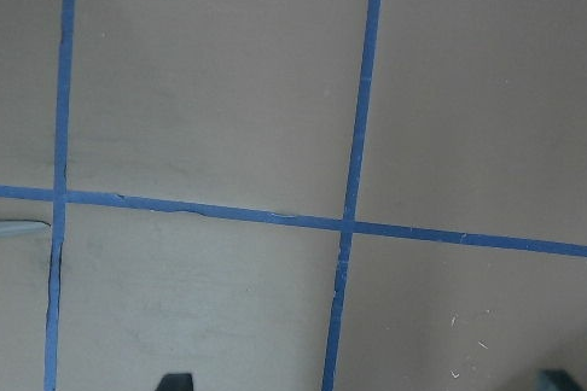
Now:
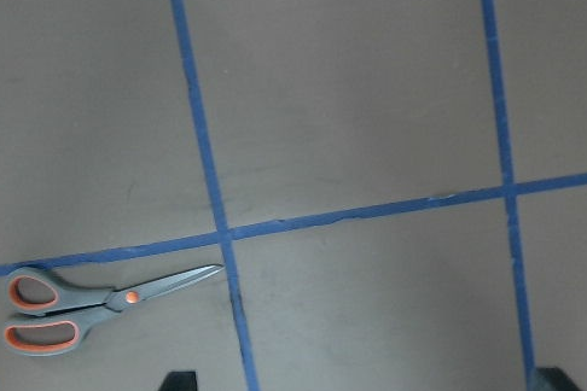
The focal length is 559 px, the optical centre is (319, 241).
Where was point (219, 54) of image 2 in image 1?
[100, 17]
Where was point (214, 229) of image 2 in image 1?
[51, 187]
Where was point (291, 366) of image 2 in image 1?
[94, 342]
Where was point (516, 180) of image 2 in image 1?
[356, 218]
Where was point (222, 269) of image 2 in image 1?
[49, 228]
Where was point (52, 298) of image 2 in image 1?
out of view
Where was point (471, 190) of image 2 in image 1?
[312, 216]
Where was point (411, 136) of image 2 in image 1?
[267, 149]
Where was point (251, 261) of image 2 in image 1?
[81, 228]
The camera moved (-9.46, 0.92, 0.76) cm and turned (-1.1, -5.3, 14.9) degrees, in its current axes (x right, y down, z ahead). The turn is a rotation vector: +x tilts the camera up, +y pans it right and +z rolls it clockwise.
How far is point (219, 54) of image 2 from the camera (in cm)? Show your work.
Same point in image 1: (100, 17)
Lens distortion: small
Corrected for the turn = (100, 17) rotated by (1.1, 5.3, -14.9) degrees = (107, 68)
Shift in x = 107 - 219 = -112 px
Pixels from centre = 107 - 319 = -212 px
Depth = (focal length × move right - pixels from centre × move ahead) / shift = (559 × (-9.46) - (-212) × 0.76) / (-112) = (-5288.14 - (-161.12)) / (-112) = -5127.02 / (-112) = 45.8 cm
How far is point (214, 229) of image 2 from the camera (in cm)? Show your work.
Same point in image 1: (51, 187)
Lens distortion: small
Corrected for the turn = (51, 187) rotated by (1.1, 5.3, -14.9) degrees = (105, 240)
Shift in x = 105 - 214 = -109 px
Pixels from centre = 105 - 319 = -214 px
Depth = (focal length × move right - pixels from centre × move ahead) / shift = (559 × (-9.46) - (-214) × 0.76) / (-109) = (-5288.14 - (-162.64)) / (-109) = -5125.5 / (-109) = 47.0 cm
